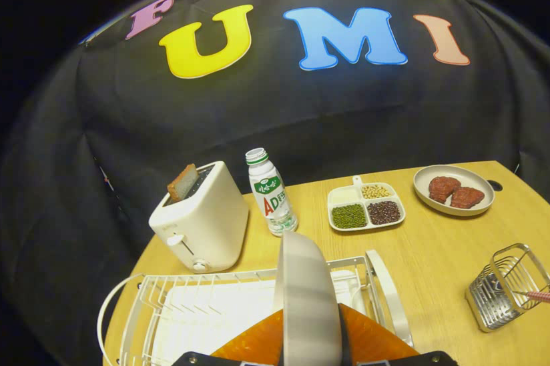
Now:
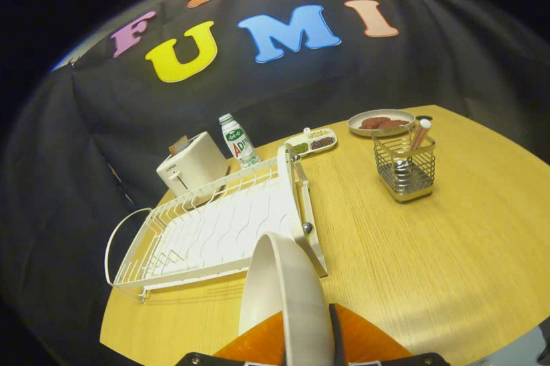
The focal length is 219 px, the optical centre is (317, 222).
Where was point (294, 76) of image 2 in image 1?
[344, 95]
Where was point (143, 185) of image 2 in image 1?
[137, 200]
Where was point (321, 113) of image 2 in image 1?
[369, 148]
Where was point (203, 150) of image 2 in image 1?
[219, 201]
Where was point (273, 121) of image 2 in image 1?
[311, 154]
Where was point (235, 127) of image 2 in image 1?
[271, 173]
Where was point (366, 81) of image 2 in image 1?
[426, 116]
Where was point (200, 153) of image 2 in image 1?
[215, 206]
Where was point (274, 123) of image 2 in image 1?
[312, 157]
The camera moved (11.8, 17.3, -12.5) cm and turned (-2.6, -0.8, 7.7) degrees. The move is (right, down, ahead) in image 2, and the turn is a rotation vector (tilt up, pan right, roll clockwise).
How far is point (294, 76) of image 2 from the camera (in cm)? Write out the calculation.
Same point in image 1: (344, 95)
Lens distortion: too large to triangulate
Depth ~ 64.5 cm
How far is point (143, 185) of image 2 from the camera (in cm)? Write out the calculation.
Same point in image 1: (137, 200)
Lens distortion: too large to triangulate
Depth ~ 77.2 cm
